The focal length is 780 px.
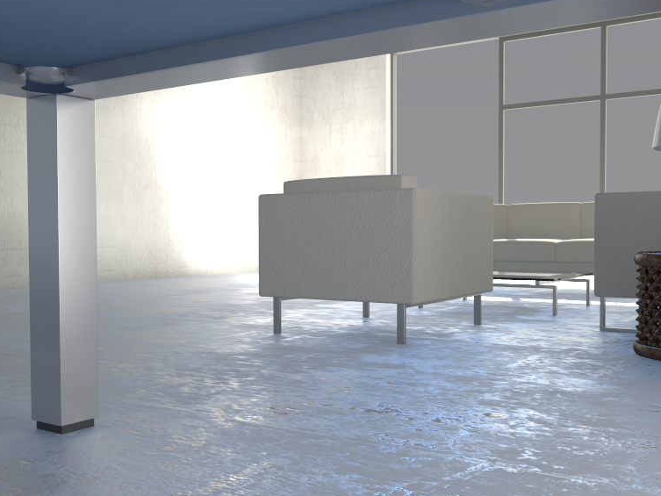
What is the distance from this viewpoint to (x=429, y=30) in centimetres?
114

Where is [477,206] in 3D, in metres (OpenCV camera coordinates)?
(0.64, -0.18, 3.44)

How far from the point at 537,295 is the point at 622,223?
210 cm

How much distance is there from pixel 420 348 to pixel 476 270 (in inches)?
26.8

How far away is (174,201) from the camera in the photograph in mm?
7693

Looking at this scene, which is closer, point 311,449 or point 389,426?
point 311,449

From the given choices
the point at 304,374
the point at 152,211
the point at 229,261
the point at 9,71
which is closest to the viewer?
the point at 9,71

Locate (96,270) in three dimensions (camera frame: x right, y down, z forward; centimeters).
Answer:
(-51, 5, 168)

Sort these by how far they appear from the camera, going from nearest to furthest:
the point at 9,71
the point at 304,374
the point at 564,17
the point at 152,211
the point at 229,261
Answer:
1. the point at 564,17
2. the point at 9,71
3. the point at 304,374
4. the point at 152,211
5. the point at 229,261

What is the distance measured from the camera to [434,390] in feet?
6.92

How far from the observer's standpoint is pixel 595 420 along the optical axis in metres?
1.77

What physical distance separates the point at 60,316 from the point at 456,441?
860mm

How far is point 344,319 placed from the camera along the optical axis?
3.87m

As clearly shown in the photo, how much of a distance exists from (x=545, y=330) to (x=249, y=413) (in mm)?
1948

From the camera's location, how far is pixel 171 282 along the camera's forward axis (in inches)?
270

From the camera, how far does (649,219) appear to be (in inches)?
128

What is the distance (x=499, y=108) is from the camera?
8320 mm

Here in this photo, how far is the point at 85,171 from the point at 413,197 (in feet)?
5.02

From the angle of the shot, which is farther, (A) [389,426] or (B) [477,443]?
(A) [389,426]

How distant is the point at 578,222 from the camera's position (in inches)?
235

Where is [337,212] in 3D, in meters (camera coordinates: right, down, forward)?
(0.03, -0.14, 3.12)

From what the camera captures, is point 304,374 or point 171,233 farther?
point 171,233

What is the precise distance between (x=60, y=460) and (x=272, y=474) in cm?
41
